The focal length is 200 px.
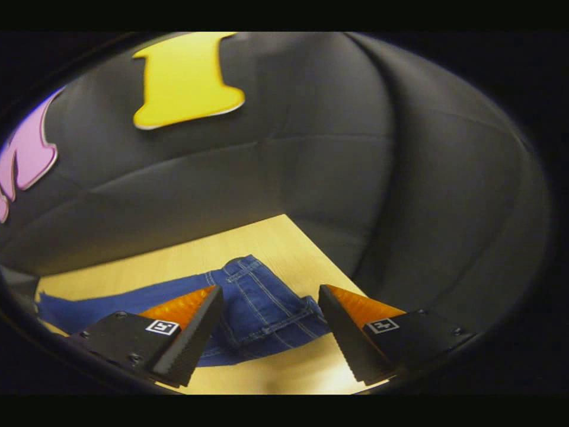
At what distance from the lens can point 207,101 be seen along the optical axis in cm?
19.7

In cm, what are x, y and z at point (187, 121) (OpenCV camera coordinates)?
(-12.7, -14.2, 20.3)

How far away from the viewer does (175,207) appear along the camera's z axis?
0.28m

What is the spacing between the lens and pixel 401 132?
0.38 meters

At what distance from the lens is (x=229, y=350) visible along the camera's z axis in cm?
14.2

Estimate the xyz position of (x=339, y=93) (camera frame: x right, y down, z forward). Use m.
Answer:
(0.102, -0.240, 0.262)

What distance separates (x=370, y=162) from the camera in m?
0.40

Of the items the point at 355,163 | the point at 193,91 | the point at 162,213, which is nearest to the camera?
the point at 193,91

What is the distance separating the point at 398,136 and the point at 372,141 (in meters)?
0.11

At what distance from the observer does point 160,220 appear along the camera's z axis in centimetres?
28.4

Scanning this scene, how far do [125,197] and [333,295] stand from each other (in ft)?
1.04

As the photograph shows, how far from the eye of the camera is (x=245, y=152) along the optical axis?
0.911 feet

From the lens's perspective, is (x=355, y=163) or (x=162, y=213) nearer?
(x=162, y=213)

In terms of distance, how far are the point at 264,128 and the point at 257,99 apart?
2.14 inches

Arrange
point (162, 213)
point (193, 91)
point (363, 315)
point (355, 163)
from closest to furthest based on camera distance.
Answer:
point (363, 315) → point (193, 91) → point (162, 213) → point (355, 163)

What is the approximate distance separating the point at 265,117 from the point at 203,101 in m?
0.10

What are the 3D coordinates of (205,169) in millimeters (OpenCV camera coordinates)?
(-119, -78, 266)

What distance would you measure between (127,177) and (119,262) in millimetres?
228

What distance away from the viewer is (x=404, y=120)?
0.35m

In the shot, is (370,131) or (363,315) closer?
(363,315)

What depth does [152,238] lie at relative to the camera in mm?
300

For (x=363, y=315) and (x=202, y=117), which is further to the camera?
(x=202, y=117)

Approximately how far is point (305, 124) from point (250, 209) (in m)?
0.21
